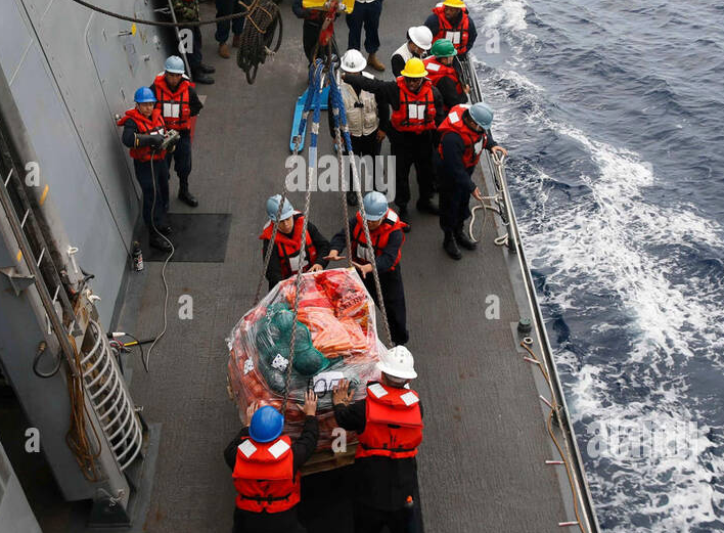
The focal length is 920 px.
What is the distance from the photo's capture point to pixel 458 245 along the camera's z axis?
9675 millimetres

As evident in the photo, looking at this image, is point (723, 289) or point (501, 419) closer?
point (501, 419)

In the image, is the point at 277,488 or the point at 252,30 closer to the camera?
the point at 277,488

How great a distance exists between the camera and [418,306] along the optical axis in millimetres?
8934

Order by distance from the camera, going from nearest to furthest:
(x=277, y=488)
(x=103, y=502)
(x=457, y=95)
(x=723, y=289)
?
(x=277, y=488) < (x=103, y=502) < (x=457, y=95) < (x=723, y=289)

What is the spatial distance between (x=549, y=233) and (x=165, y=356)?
7.77m

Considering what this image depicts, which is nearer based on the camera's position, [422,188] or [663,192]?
[422,188]

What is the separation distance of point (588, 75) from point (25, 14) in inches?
557

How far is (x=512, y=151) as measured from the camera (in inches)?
642

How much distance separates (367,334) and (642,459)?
5119mm

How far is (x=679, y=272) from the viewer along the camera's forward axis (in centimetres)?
1330

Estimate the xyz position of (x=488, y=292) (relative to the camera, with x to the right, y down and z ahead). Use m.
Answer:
(1.23, 0.25, 9.08)

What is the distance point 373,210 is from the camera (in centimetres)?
781

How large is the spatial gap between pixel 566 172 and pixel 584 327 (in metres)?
3.94

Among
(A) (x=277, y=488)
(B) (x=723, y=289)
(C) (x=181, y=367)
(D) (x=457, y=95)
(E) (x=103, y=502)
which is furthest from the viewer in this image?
(B) (x=723, y=289)

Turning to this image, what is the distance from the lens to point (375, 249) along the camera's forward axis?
792cm

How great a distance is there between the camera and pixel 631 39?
2040 centimetres

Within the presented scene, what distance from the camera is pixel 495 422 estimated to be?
25.3 ft

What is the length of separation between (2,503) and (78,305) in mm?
1368

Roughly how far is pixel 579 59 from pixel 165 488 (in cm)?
1513

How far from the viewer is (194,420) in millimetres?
7707

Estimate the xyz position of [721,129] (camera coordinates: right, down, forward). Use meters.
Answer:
(6.44, -2.47, 16.64)

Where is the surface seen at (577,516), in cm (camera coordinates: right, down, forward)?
(158, 183, 694)
